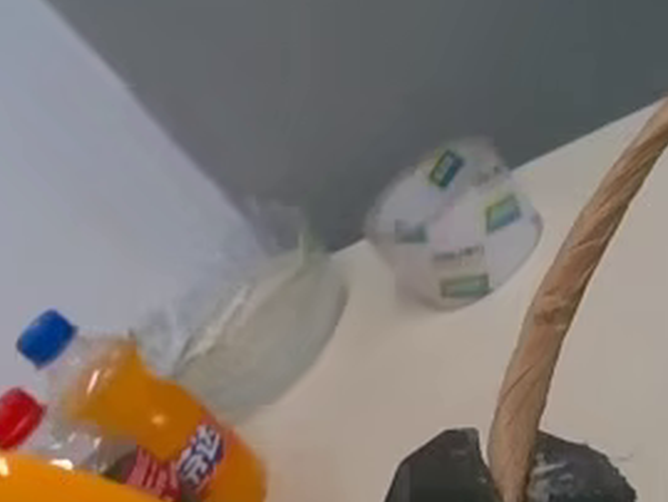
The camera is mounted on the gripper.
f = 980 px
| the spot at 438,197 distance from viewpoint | 0.575 m |
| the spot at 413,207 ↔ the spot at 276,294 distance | 0.115 m |
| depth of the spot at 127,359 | 0.532 m |
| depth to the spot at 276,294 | 0.643 m |
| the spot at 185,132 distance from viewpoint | 0.843 m |
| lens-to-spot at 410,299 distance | 0.628 m |
